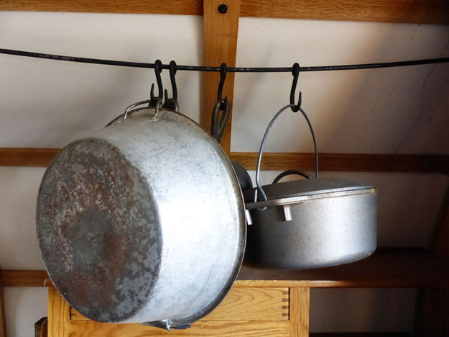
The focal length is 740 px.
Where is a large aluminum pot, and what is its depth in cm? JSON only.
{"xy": [142, 220], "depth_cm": 128.2}
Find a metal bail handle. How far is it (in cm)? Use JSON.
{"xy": [261, 150], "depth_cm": 140.3}
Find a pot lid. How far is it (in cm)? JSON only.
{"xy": [307, 189], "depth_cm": 138.0}
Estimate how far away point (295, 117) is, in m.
1.81
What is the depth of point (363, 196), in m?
1.41
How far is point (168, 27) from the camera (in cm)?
160.9
